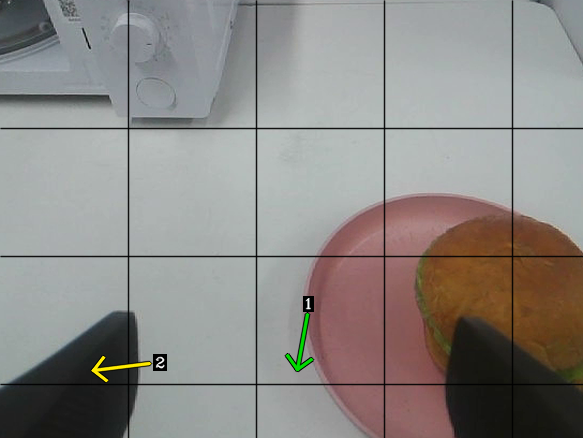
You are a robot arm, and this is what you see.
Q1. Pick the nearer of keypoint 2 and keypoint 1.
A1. keypoint 2

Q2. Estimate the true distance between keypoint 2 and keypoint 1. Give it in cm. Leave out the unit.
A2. 28.7

